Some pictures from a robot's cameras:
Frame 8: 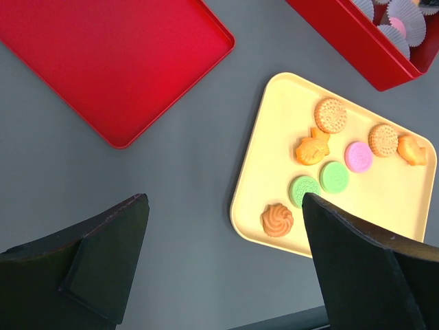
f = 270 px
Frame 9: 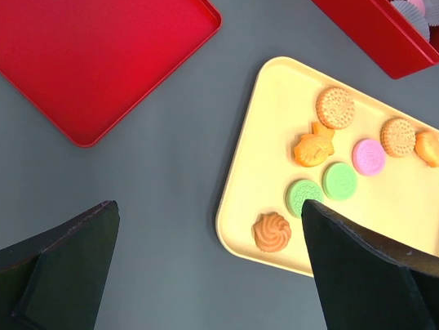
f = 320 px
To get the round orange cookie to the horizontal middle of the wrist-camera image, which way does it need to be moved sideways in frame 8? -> left
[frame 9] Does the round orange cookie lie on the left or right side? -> right
